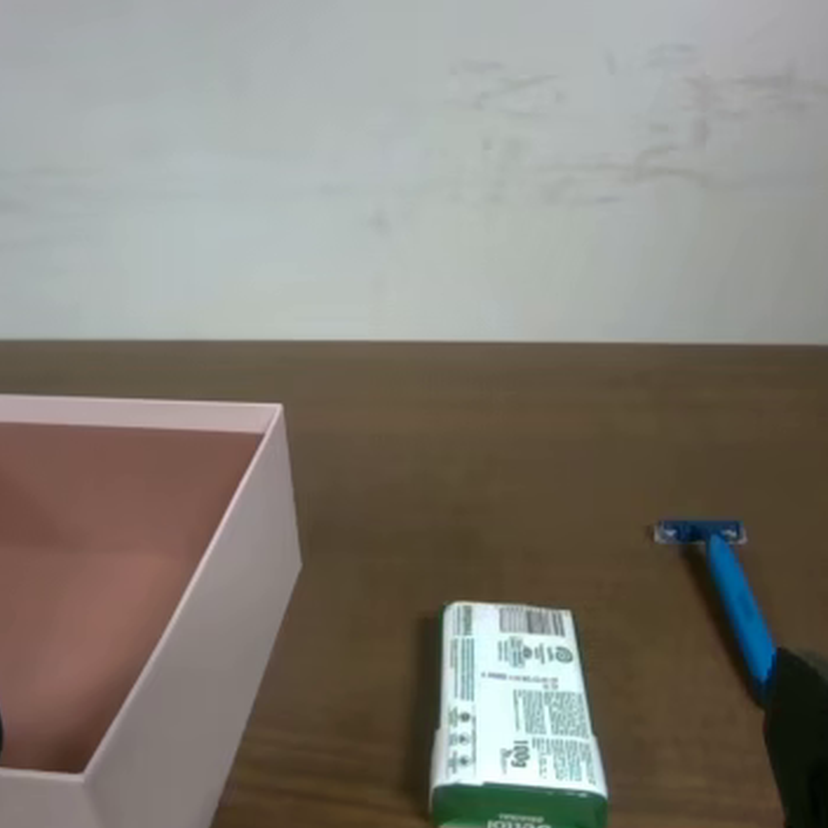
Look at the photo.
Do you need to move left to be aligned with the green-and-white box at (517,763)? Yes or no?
No.
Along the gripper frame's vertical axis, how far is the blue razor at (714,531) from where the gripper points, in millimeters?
137 down
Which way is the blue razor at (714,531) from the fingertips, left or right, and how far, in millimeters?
175 to the right
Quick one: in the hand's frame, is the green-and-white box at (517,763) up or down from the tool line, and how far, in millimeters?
134 down
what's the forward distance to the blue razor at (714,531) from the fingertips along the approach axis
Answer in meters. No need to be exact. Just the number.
0.25
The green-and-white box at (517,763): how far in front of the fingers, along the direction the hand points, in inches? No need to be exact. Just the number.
4
